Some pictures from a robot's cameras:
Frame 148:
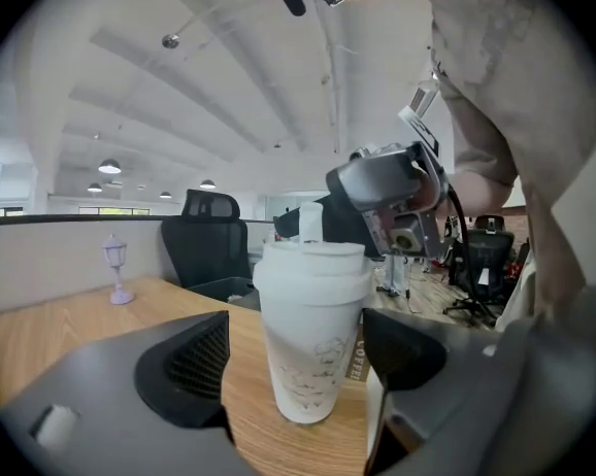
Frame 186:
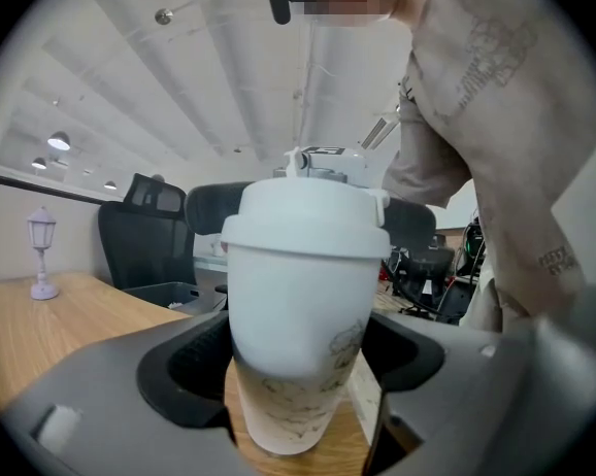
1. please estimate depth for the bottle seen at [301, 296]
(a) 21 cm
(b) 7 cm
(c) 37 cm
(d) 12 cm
b
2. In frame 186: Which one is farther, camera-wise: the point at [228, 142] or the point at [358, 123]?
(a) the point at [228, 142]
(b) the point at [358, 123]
a
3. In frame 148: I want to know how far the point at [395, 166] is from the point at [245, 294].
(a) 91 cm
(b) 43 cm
a
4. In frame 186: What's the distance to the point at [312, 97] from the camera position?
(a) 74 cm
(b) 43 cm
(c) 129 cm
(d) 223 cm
d
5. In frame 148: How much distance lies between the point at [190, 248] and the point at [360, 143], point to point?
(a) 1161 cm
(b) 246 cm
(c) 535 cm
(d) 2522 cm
c
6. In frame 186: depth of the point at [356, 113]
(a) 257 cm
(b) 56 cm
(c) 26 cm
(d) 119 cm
a
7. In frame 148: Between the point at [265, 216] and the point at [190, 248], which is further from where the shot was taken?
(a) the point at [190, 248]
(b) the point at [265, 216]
b
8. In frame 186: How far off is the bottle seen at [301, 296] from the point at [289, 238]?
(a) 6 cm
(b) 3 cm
b
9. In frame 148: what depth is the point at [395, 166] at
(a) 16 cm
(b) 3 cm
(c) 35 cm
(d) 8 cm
d
